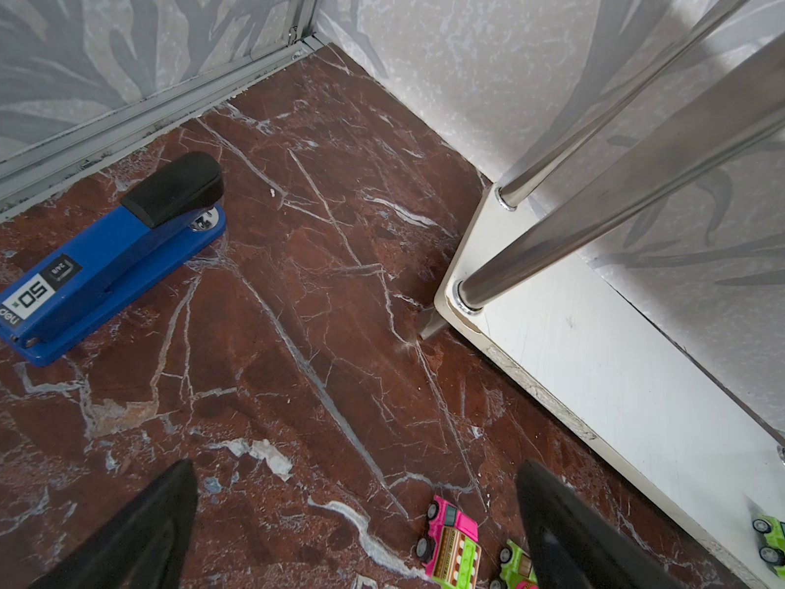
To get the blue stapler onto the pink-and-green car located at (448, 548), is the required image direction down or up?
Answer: down
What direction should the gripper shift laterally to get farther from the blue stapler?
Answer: right
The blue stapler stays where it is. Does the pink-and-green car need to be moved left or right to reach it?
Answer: left
